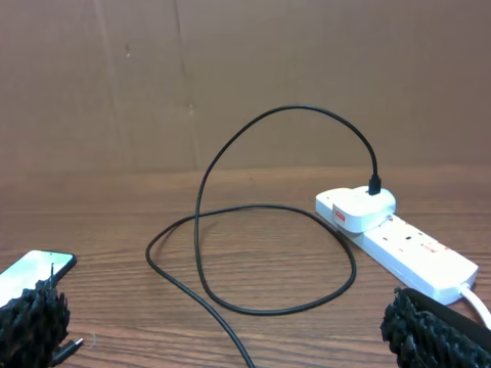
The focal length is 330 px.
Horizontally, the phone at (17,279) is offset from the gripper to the left.
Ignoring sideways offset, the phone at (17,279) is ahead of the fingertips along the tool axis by 232 mm.
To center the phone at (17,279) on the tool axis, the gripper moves 257 mm left and 194 mm down.
